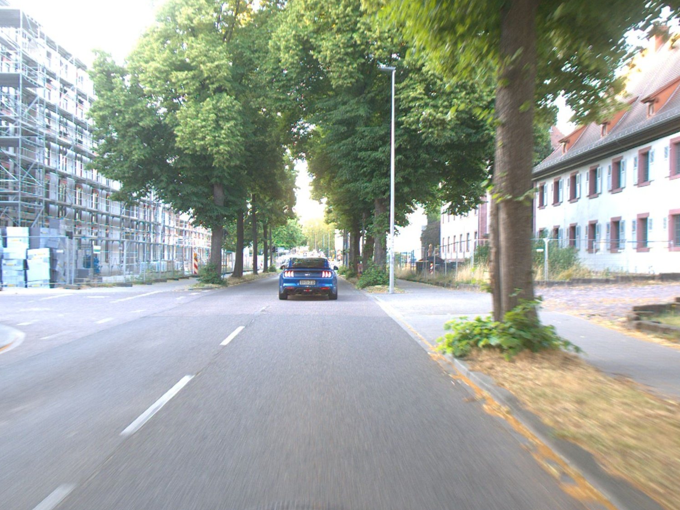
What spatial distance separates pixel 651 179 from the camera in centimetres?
3390

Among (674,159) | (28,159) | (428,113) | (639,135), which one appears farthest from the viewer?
(28,159)

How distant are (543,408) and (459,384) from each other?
1.87 metres

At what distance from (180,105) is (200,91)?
3.20 meters

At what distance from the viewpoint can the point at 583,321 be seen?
51.2 feet

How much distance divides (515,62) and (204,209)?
30252 mm

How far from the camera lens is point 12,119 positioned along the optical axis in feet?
136

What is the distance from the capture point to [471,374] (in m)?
9.09

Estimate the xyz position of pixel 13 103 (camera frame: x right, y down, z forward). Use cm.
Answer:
(-1964, -866, 4430)

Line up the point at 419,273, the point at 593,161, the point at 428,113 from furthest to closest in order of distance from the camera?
1. the point at 419,273
2. the point at 593,161
3. the point at 428,113

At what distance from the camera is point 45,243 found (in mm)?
35262

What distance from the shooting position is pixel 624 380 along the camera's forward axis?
8.43 meters

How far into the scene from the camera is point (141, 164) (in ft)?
124

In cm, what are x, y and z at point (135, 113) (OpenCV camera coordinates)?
(-948, -630, 3430)

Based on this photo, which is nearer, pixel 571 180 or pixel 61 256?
pixel 61 256

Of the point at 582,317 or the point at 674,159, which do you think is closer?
the point at 582,317

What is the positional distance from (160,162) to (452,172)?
14.8 m

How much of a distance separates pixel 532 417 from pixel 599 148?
35245mm

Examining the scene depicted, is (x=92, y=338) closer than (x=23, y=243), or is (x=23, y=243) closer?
(x=92, y=338)

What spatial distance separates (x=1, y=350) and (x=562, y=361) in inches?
340

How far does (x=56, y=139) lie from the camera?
48.5 meters

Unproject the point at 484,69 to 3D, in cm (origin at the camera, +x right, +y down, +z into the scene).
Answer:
(225, -274, 1142)

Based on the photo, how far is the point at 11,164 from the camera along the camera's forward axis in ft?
145
